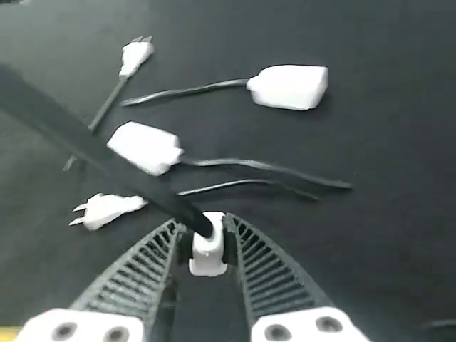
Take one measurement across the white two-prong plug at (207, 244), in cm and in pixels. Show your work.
Physical size ≈ 1.2 cm
Opposite edges: (192, 244), (224, 244)
Size in pixels = 224 − 192 = 32 px
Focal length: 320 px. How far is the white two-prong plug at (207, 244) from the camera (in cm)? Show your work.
Distance = focal length × physical size / size in pixels = 320 × 1.2 / 32 = 12.0 cm
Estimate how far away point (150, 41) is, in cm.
35.4
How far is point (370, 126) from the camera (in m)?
0.234
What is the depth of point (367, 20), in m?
0.292
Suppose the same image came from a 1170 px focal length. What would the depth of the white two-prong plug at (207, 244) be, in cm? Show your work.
Distance = focal length × physical size / size in pixels = 1170 × 1.2 / 32 = 43.9 cm
